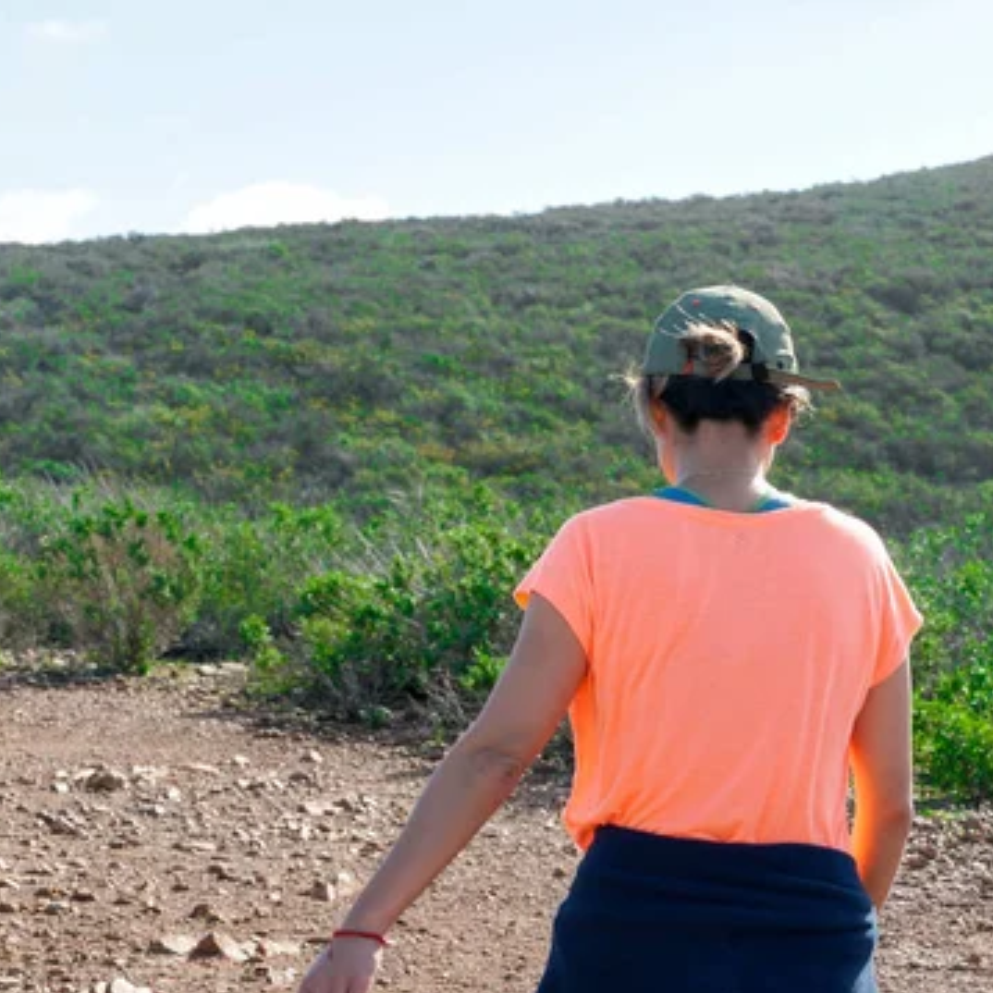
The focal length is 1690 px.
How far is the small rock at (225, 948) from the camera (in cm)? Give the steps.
Edge pixels: (191, 949), (253, 955)
Real span ≈ 15.3 cm
Apparent span = √((253 − 191)² + (955 − 949)²) = 62 px
Distance = focal length × real span ÷ apparent span = 1690 × 15.3 ÷ 62 = 417.0 cm
